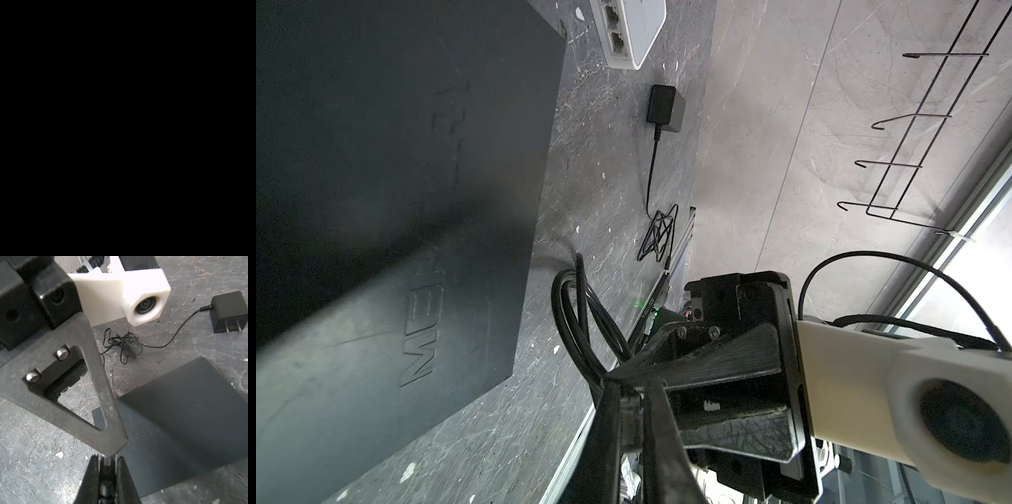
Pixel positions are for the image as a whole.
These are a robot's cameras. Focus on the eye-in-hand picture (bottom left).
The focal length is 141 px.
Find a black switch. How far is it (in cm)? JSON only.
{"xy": [230, 310], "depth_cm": 19.1}
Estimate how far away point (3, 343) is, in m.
0.077
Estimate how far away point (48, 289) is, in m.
0.068
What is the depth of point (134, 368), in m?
0.235
